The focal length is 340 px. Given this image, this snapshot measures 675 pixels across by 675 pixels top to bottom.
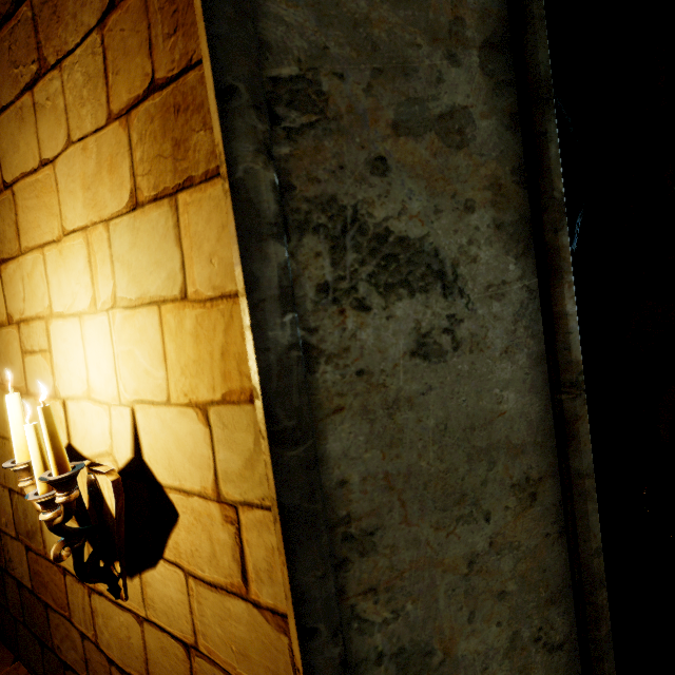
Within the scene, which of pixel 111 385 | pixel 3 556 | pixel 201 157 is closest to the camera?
pixel 201 157

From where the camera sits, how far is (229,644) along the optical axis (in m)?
1.18

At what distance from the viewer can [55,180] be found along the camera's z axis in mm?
1453

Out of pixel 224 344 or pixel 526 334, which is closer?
pixel 526 334

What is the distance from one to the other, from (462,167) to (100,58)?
1360 mm

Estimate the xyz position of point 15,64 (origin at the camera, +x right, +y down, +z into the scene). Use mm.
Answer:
(-1452, -1228, 1521)

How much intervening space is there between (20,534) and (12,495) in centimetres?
25

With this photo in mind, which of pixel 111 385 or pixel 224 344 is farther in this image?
pixel 111 385

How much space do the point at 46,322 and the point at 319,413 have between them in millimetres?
1665

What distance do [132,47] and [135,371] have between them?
1108mm

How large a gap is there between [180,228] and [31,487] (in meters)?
1.26

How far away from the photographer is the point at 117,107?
1189mm

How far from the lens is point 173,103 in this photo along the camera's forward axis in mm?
1051

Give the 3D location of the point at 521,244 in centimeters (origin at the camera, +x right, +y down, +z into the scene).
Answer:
(45, -23, 82)

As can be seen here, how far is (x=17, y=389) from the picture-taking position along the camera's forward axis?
6.18 feet

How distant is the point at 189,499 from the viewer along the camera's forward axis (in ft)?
3.96

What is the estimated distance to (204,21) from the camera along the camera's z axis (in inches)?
24.0

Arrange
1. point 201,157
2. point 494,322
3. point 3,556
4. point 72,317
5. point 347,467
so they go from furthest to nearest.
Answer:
point 3,556 > point 72,317 > point 201,157 > point 494,322 > point 347,467

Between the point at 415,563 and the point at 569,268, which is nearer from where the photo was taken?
the point at 415,563

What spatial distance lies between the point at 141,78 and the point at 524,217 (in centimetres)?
127

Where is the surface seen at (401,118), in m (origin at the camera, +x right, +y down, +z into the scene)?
(0.14, -0.48, 0.73)

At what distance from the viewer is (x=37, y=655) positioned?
2.18m

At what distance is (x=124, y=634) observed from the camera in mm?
1559
